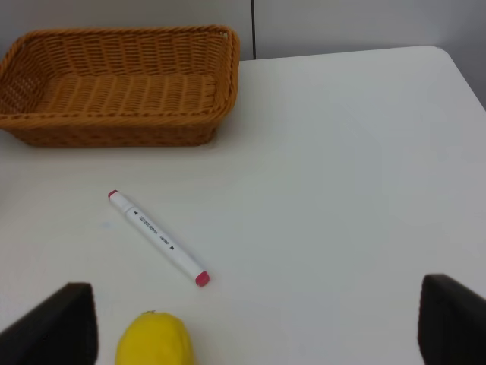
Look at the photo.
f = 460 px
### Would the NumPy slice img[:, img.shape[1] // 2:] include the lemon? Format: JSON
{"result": "no"}

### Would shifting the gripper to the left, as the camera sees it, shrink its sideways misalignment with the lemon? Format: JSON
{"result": "yes"}

